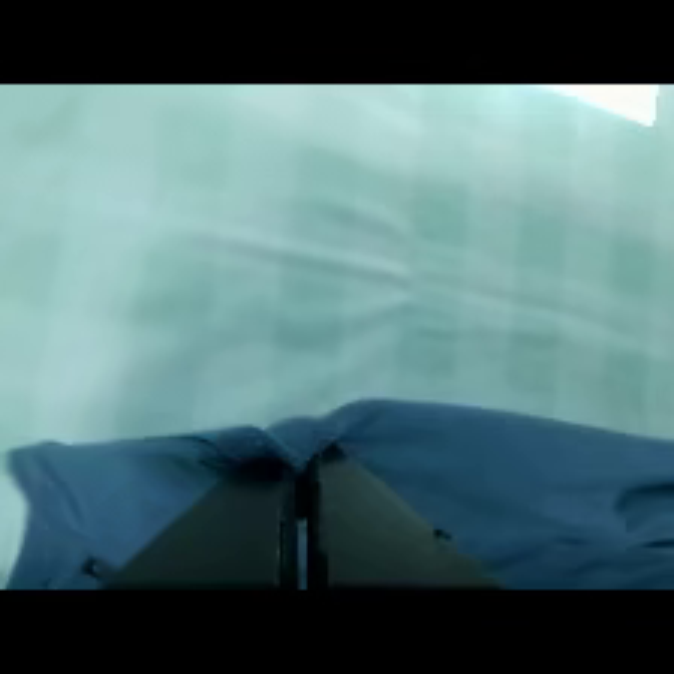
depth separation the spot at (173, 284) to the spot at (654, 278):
12.9 centimetres.
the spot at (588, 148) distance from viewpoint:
49.4 centimetres.
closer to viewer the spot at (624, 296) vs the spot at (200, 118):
The spot at (200, 118).
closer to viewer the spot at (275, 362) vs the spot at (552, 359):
The spot at (275, 362).
